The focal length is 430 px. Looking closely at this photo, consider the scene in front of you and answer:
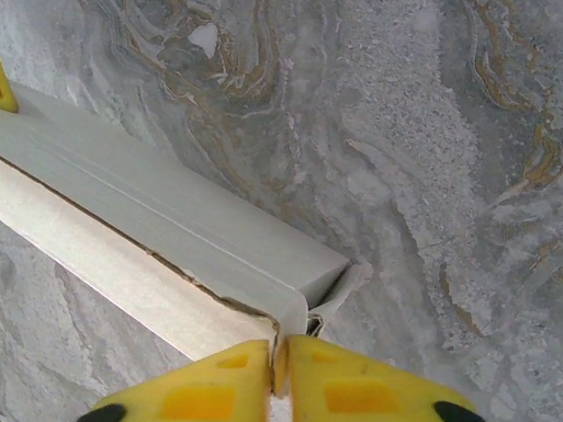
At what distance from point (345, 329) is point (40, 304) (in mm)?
207

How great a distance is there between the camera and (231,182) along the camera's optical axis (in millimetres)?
252

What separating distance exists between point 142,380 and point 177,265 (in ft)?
0.64

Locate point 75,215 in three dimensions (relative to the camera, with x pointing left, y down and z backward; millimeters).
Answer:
(55, 1, -113)

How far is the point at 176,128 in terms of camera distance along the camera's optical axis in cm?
26.2

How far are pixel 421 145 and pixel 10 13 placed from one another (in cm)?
30.2

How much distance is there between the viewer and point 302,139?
24.0cm

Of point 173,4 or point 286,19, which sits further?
point 173,4

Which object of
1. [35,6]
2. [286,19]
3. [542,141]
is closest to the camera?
[542,141]

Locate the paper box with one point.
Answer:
[142, 206]

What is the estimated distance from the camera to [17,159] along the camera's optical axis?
0.403ft

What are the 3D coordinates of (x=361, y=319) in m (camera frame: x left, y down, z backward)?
(-0.043, 0.058, -0.231)

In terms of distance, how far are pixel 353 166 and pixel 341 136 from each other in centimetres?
1.8

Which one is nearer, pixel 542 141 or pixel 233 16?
pixel 542 141

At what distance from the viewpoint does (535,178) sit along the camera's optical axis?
208mm

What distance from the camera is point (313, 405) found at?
66 mm

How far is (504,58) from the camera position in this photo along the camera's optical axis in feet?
0.69

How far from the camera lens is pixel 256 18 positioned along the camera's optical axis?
0.25m
